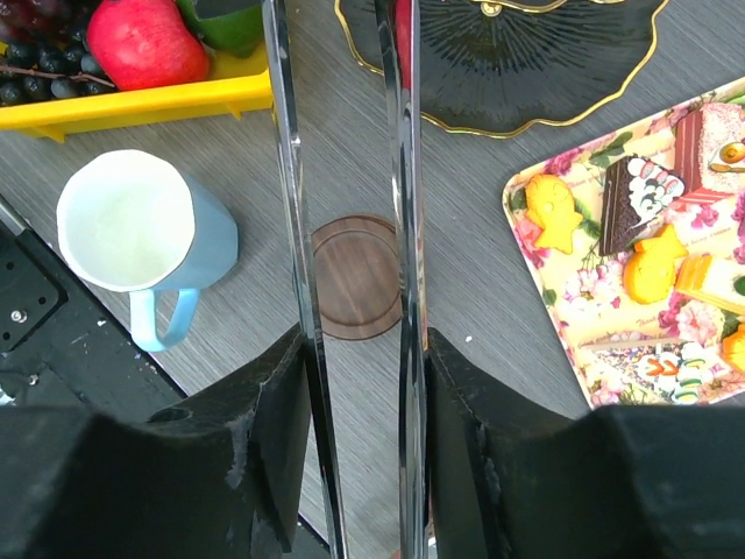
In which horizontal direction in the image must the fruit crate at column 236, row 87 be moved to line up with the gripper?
right
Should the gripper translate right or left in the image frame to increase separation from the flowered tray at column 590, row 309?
left
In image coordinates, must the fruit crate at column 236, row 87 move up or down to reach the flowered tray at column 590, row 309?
down
